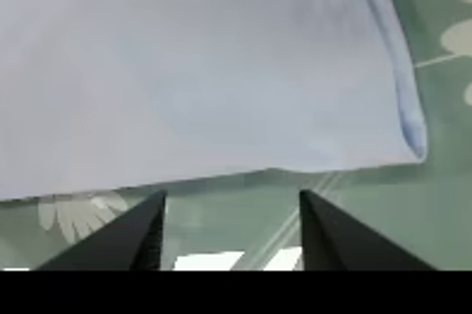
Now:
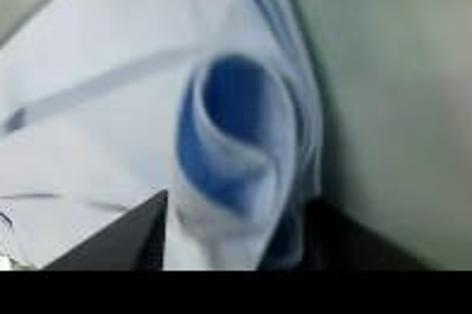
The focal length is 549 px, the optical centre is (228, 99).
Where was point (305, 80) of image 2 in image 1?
out of view
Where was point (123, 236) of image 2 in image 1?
on the gripper
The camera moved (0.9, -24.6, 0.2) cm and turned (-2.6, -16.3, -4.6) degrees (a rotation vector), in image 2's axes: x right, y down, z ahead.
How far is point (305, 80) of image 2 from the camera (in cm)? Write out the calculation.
In image 1: out of view, so can't triangulate
Depth by eye: about 15.0 cm
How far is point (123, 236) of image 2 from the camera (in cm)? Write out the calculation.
In image 1: it moves with the camera, so can't triangulate
Depth by eye: about 15.1 cm
